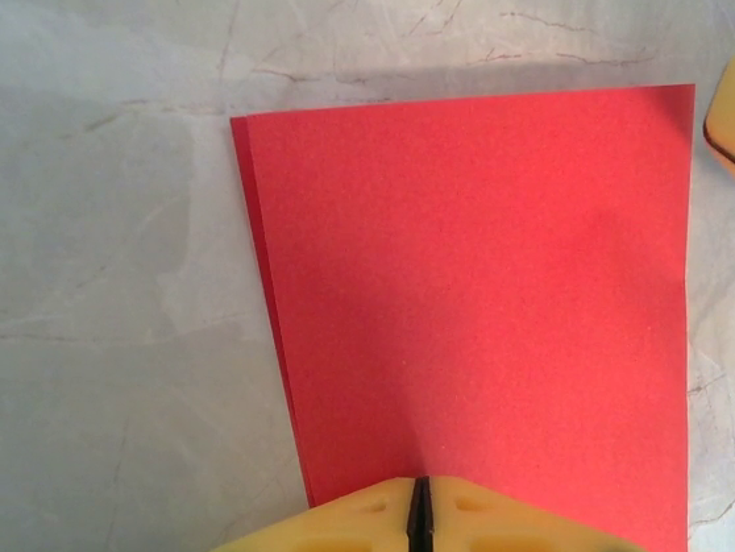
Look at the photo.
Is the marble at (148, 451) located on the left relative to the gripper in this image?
yep

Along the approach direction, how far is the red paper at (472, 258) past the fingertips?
1.5 centimetres.

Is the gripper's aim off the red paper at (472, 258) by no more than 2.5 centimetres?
nope

